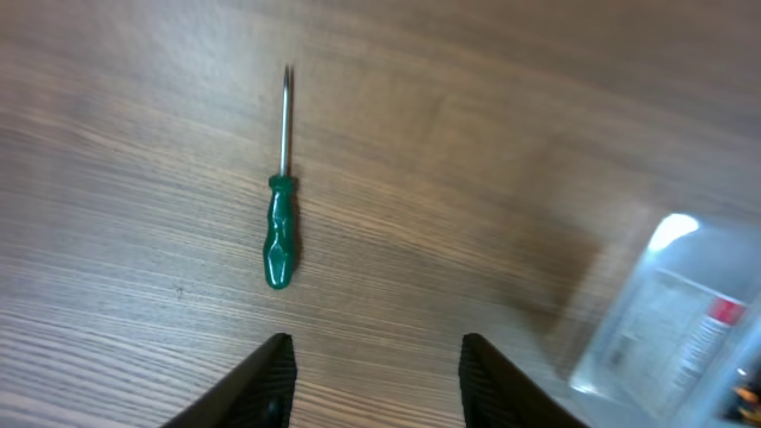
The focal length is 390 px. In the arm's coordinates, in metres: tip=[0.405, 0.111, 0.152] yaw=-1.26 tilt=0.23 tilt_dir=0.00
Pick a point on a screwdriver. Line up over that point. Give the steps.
Screwdriver: pixel (278, 251)
Going straight down, the gripper lands at: (362, 208)
Offset right in the image ≈ -0.053 m
Offset up in the image ≈ -0.023 m
Image right, in the arm's axes = (cos(yaw), sin(yaw)) = (cos(-1.26), sin(-1.26)) = (0.306, -0.952)
Image up, in the arm's axes = (-sin(yaw), cos(yaw)) = (0.952, 0.306)
Move = offset right * image right + offset up * image up = -0.053 * (0.306, -0.952) + (-0.023) * (0.952, 0.306) = (-0.038, 0.043) m
New position = tip + move = (0.405, 0.111) + (-0.038, 0.043) = (0.367, 0.154) m
Length of the move = sqrt((-0.038)^2 + 0.043^2) = 0.057 m
Lined up to begin with (within 0.02 m)? 0.057 >= 0.02, so no
